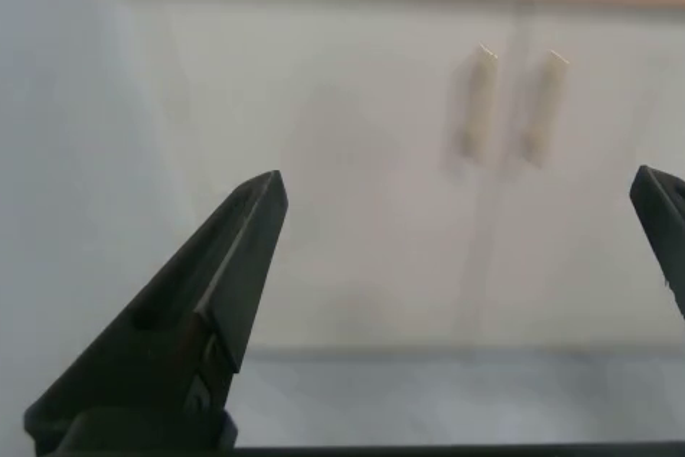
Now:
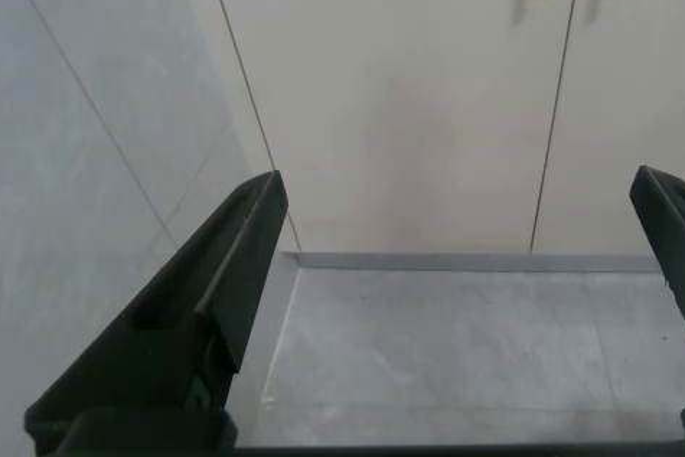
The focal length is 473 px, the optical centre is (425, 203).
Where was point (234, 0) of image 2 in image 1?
[197, 152]
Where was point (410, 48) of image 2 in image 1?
[354, 191]
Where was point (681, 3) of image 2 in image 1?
[575, 165]
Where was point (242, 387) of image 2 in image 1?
out of view
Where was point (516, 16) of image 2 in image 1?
[445, 171]
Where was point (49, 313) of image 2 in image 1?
out of view
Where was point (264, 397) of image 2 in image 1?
out of view
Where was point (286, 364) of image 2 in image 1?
out of view
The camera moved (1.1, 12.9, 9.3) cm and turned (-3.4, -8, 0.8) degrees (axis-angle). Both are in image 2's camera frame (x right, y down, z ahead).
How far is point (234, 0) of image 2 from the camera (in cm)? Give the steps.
In image 1: (197, 152)
Lens distortion: small
Corrected for the turn = (197, 152) rotated by (3.4, 8, -0.8) degrees = (272, 130)
Disparity in y = 130 - 0 = 130 px
Pixels from centre = 130 - 203 = -73 px
Depth = (focal length * move down - pixels from centre * move ahead) / disparity = (473 * 12.9 - (-73) * 9.3) / 130 = (6101.7 - (-678.9)) / 130 = 6780.6 / 130 = 52.2 cm
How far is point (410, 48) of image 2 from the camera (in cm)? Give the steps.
In image 1: (354, 191)
Lens distortion: small
Corrected for the turn = (354, 191) rotated by (3.4, 8, -0.8) degrees = (420, 164)
Disparity in y = 164 - 48 = 116 px
Pixels from centre = 164 - 203 = -39 px
Depth = (focal length * move down - pixels from centre * move ahead) / disparity = (473 * 12.9 - (-39) * 9.3) / 116 = (6101.7 - (-362.7)) / 116 = 6464.4 / 116 = 55.7 cm
